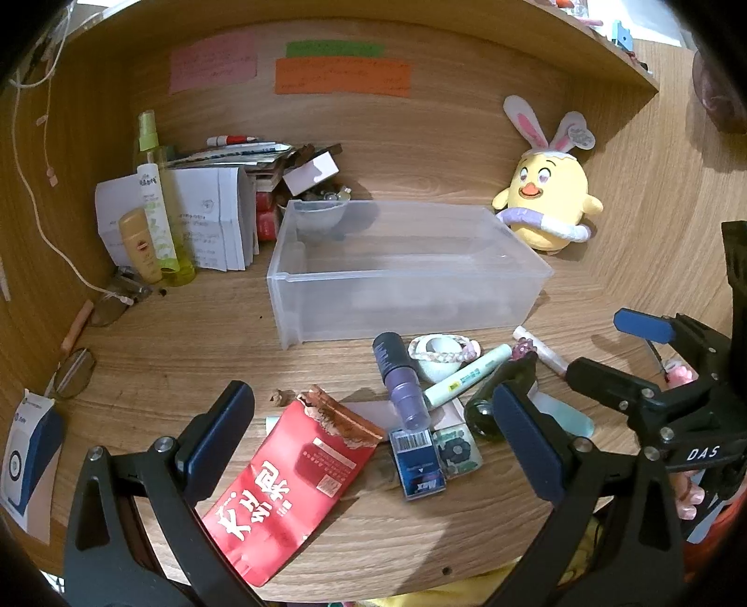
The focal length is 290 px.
**Question:** Estimate the purple bottle seen at column 392, row 359's real width, not how big it looks in the image.
**Answer:** 0.9 inches.

**Question:** Hey, which is nearer the camera, the purple bottle seen at column 392, row 359 or the yellow plush chick seen at column 546, row 199?
a: the purple bottle
b: the yellow plush chick
**Answer:** a

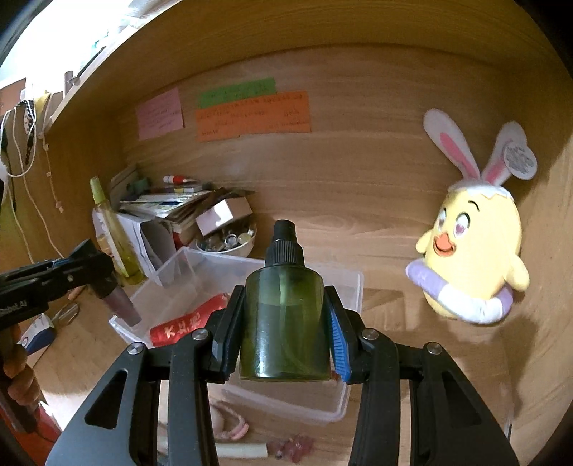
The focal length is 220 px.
**Question:** Estimate the green bottle seen at column 285, row 340's real width, not how big it looks in the image.
a: 2.4 inches
b: 1.4 inches
**Answer:** b

**Question:** Hey, which is nearer the camera, the green bottle seen at column 285, row 340 or the yellow toy seen at column 470, row 266?
a: the yellow toy
b: the green bottle
**Answer:** b

